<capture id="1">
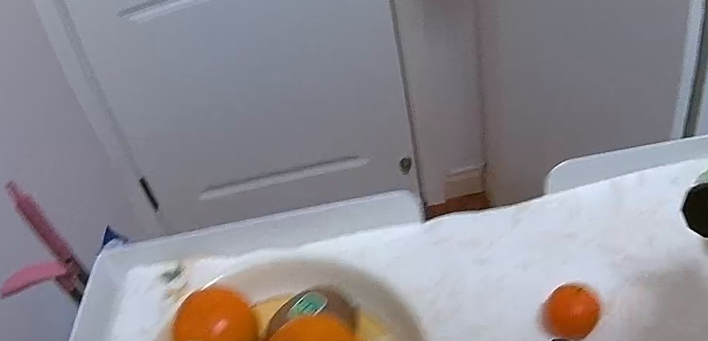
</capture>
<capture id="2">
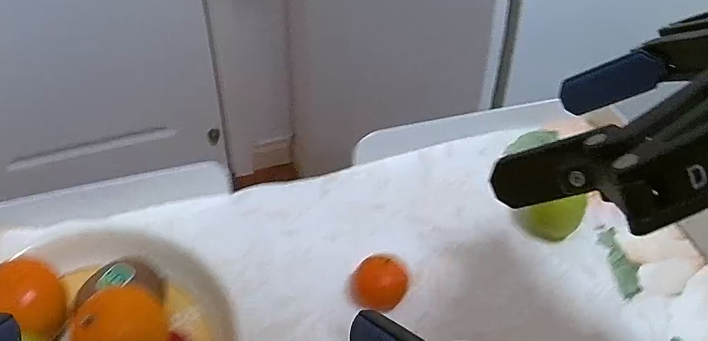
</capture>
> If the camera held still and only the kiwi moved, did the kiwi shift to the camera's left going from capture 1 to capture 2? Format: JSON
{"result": "yes"}
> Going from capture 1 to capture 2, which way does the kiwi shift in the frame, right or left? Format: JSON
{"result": "left"}
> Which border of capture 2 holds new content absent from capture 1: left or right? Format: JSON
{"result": "right"}
